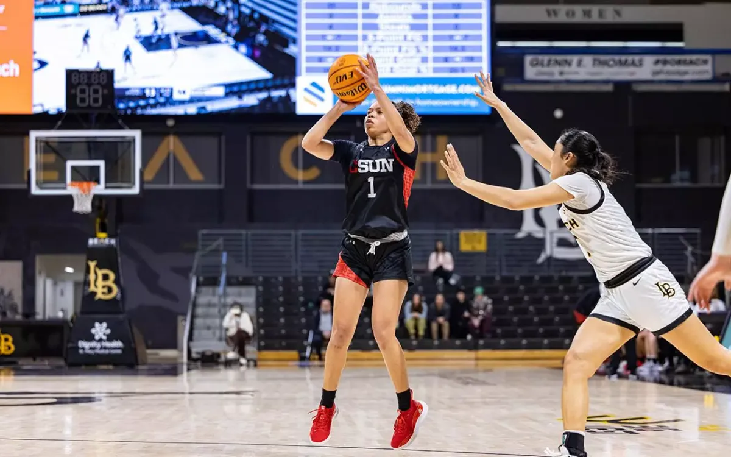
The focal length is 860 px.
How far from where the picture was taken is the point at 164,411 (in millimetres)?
7664

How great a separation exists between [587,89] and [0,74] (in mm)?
15878

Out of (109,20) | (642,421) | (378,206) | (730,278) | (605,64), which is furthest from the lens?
(605,64)

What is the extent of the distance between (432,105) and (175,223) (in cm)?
902

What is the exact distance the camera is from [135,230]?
79.0ft

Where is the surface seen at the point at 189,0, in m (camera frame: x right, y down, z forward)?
(-4.23, -5.47, 20.70)

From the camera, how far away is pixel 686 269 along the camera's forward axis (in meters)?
22.3

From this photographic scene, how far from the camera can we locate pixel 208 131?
24531 millimetres

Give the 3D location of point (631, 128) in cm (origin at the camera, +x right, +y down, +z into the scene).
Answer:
(775, -290, 2509)

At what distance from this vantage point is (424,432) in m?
6.20

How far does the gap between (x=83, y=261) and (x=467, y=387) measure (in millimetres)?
16400

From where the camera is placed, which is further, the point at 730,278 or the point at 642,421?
the point at 642,421

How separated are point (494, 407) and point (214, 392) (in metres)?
3.54

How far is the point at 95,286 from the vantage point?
49.8 feet

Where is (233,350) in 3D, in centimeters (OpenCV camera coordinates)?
(-276, 256, 1802)

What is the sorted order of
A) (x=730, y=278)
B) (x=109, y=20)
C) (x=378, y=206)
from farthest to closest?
(x=109, y=20) → (x=378, y=206) → (x=730, y=278)

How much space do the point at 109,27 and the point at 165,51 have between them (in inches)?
53.4

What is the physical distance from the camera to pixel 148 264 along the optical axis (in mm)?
24000

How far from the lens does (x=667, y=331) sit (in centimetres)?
433

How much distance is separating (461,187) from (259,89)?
54.3ft

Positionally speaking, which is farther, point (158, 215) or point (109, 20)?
point (158, 215)

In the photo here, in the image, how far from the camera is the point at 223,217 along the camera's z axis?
24406mm

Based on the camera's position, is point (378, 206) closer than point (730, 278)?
No
